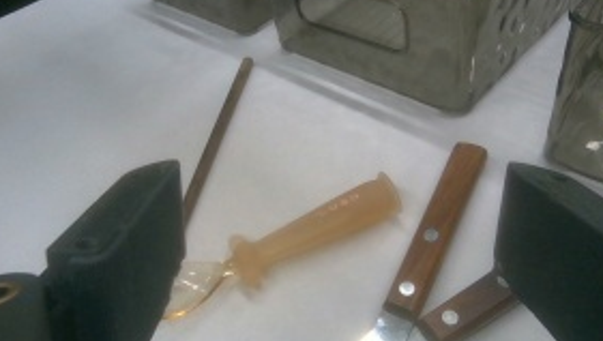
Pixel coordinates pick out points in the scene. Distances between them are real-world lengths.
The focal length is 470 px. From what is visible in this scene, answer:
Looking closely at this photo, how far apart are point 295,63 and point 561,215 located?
26.4 cm

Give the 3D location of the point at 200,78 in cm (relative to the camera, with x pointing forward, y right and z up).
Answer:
(33.3, -7.3, 6.6)

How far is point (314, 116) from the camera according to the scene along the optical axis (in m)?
0.282

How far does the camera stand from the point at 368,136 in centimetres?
26.2

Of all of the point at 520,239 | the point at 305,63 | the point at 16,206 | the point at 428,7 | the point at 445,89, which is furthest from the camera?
the point at 305,63

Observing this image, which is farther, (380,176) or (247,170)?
(247,170)

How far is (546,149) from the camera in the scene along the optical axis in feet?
0.740

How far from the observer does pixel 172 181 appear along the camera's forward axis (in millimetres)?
92

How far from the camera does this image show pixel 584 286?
2.98 inches

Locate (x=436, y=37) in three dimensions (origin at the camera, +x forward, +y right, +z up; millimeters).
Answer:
(231, 67, 66)

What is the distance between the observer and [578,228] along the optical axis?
0.252ft

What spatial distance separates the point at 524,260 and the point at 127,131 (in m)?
0.269

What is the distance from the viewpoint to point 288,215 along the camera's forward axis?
23.3 centimetres

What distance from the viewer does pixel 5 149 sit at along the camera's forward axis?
31.6 cm

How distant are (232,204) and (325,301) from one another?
0.075 metres

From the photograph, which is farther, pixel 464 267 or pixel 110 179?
pixel 110 179

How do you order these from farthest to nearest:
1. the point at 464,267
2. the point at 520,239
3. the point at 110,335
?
the point at 464,267, the point at 520,239, the point at 110,335

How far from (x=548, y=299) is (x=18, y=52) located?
466mm

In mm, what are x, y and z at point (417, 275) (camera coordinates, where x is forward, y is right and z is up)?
(185, 46, -41)

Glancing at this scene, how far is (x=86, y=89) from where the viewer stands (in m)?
0.351

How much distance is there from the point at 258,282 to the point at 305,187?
0.190ft

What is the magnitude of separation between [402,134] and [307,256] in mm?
91

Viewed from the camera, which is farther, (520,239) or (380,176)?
(380,176)
